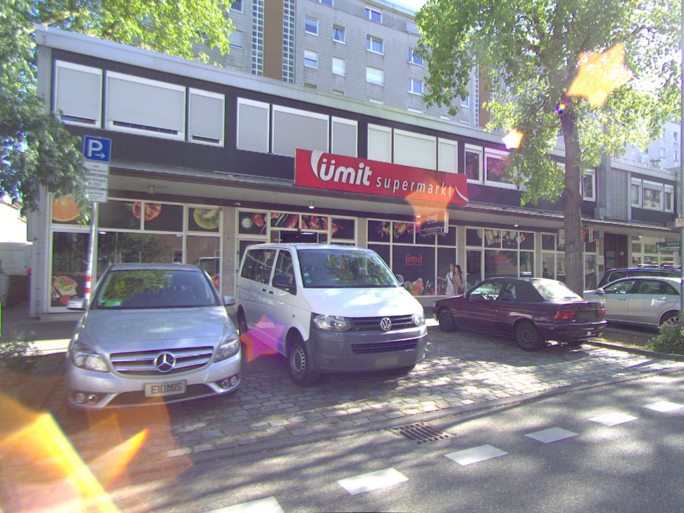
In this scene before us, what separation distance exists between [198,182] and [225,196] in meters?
1.88

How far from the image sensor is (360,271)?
770 cm

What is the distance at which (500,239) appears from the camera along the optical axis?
18032 mm

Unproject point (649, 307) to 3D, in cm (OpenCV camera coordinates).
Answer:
(797, 127, 1043)

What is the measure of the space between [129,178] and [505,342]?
9340 millimetres

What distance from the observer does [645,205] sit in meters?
23.0

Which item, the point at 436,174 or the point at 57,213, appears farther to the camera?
the point at 436,174

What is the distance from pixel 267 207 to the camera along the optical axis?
1363 cm

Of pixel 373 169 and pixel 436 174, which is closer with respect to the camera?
pixel 373 169

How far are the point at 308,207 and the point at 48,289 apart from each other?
7185 mm

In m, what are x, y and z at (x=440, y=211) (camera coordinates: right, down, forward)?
(3.50, -1.53, 14.65)

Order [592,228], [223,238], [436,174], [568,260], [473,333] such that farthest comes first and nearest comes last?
[592,228] → [436,174] → [223,238] → [568,260] → [473,333]

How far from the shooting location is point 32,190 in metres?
6.16

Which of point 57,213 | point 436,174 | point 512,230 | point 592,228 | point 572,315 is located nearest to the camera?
point 572,315

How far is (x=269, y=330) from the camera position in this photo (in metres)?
6.75

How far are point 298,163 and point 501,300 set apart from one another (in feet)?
21.3

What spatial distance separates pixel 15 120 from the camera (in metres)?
5.66

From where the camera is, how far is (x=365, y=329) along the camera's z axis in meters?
5.46

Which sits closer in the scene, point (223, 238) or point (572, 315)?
point (572, 315)

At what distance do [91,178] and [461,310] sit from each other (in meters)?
8.12

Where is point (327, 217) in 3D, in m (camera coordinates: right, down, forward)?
(-0.50, -1.29, 14.57)

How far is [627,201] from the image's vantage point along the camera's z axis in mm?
22118

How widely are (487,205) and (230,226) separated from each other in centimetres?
1068
